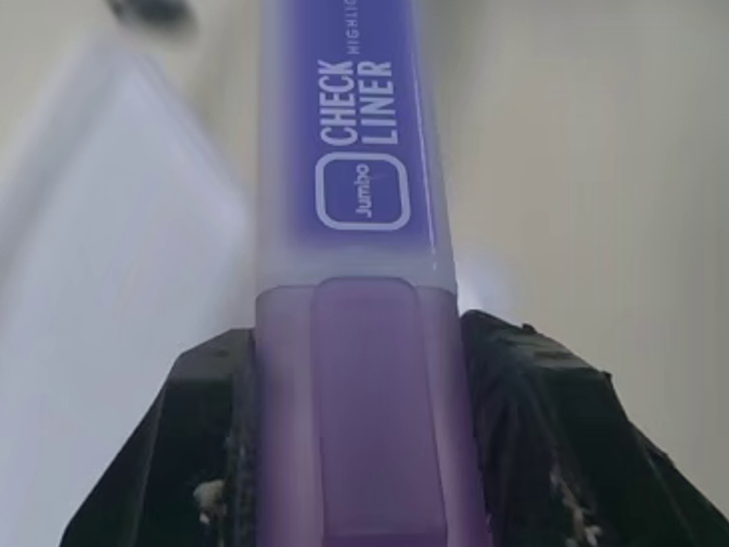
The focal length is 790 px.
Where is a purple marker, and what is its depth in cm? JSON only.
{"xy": [370, 506], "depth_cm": 8.8}
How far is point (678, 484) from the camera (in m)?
0.066
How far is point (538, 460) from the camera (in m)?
0.072
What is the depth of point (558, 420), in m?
0.072
